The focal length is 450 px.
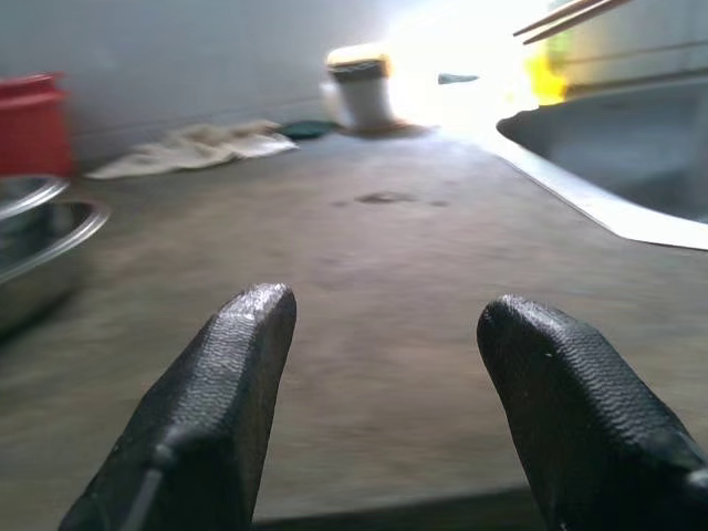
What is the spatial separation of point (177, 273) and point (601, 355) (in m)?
0.23

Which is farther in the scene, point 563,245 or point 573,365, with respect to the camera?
point 563,245

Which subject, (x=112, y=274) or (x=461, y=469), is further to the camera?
(x=112, y=274)

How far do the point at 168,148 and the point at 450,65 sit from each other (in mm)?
387

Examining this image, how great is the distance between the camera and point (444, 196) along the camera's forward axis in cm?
30.0

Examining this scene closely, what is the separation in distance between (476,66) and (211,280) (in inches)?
20.44

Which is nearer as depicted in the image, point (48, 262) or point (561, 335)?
point (561, 335)

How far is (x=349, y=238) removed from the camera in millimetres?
260

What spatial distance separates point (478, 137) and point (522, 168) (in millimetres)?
119

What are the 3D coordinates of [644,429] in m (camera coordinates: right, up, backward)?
(0.037, -0.022, -0.058)

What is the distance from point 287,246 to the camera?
0.864 ft

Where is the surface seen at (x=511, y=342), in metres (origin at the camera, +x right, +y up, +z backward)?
(0.031, -0.016, -0.089)

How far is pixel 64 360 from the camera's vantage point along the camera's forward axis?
184 millimetres

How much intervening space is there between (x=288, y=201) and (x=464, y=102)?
12.94 inches

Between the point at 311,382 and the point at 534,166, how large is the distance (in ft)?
0.83

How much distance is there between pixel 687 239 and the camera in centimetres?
19.7

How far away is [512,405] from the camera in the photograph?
0.291 ft

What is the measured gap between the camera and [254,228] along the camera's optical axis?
0.30 metres

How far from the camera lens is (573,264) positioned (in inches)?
7.75

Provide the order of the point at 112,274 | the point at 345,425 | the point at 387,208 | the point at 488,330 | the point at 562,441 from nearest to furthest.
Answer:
the point at 562,441 → the point at 488,330 → the point at 345,425 → the point at 112,274 → the point at 387,208

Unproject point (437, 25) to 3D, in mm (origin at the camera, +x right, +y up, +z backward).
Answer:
(104, 306, -585)

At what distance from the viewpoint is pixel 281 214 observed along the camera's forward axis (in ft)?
1.03

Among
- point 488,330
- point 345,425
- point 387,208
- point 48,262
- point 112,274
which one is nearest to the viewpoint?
point 488,330
